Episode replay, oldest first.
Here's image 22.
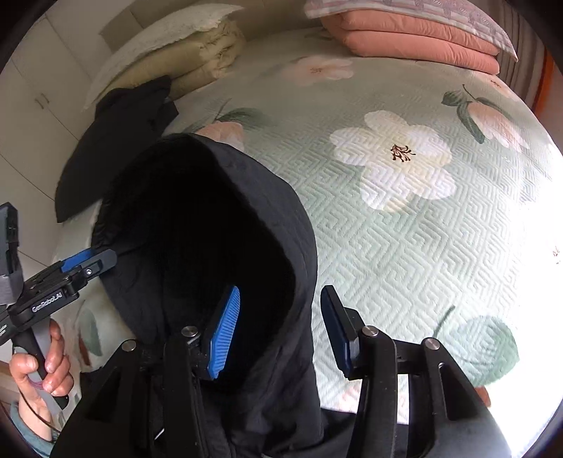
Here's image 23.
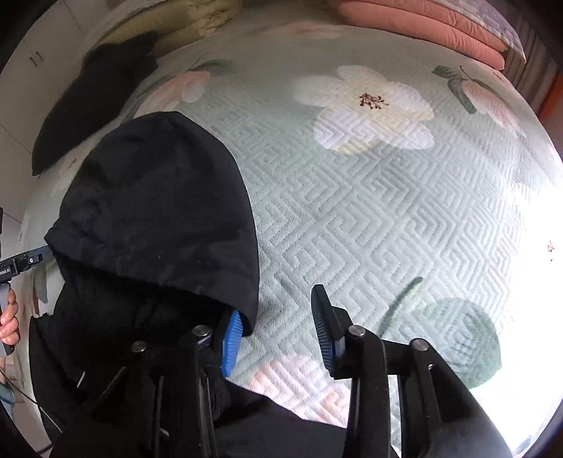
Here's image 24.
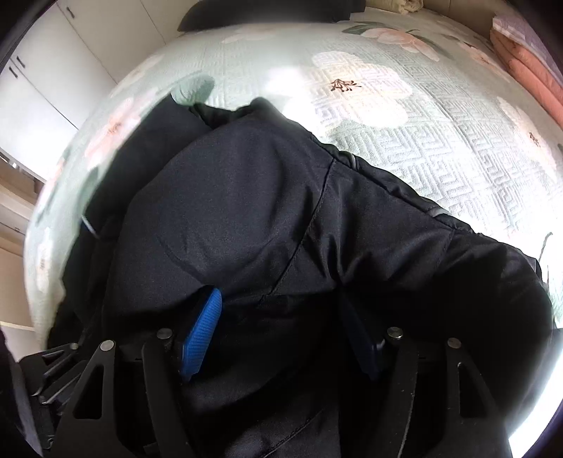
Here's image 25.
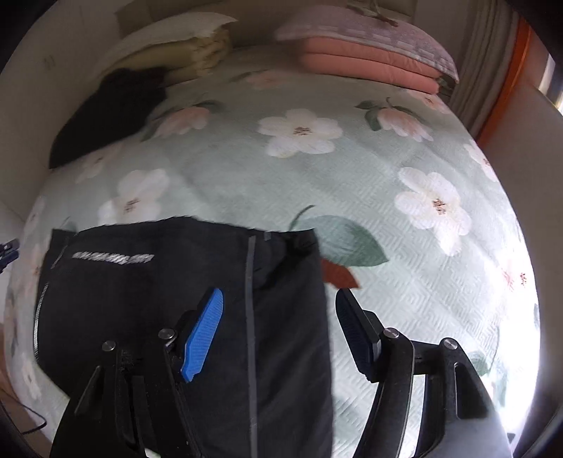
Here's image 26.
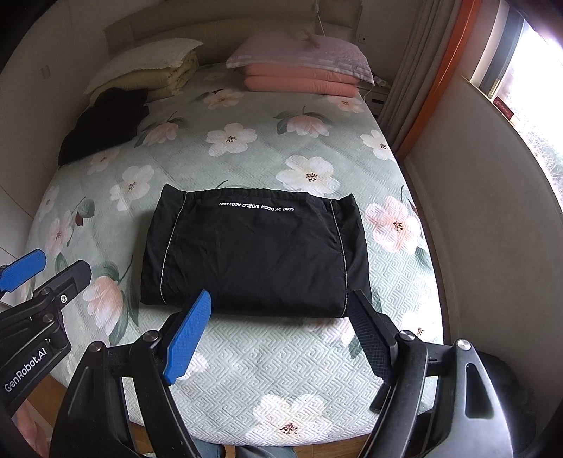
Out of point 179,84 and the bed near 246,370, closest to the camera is the bed near 246,370.
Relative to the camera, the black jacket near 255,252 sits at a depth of 44 cm.
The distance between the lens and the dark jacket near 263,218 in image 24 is 13 cm.
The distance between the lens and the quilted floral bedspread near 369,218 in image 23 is 16 cm.
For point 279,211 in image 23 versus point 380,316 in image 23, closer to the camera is point 380,316 in image 23.
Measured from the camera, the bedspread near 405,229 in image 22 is 22 cm away.
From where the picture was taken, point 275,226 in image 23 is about 17 cm away.
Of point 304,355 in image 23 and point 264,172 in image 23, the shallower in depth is point 304,355 in image 23.
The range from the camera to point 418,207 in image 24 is 14 cm.
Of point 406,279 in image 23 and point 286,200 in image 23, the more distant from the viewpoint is point 286,200 in image 23.
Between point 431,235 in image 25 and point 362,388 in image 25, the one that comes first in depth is point 362,388 in image 25.
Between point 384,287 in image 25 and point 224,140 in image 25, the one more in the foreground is point 384,287 in image 25.
